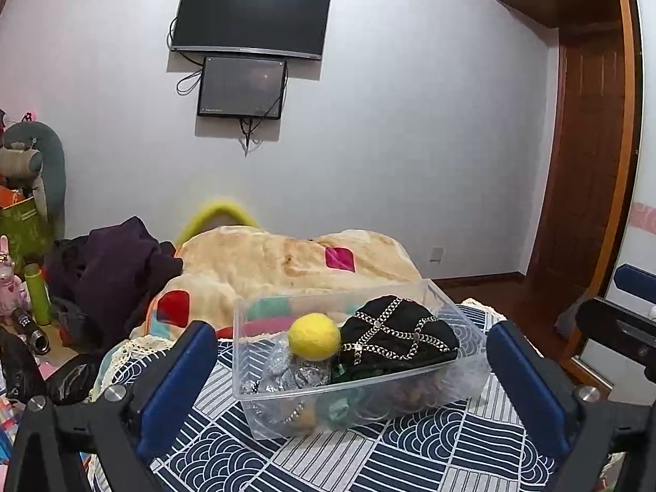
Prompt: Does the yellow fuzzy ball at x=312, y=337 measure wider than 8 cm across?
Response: No

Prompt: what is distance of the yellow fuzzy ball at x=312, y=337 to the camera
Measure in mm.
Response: About 282 mm

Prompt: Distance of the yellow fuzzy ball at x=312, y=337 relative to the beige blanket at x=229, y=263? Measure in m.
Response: About 0.594 m

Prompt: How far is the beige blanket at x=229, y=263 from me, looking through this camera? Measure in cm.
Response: About 80.4 cm

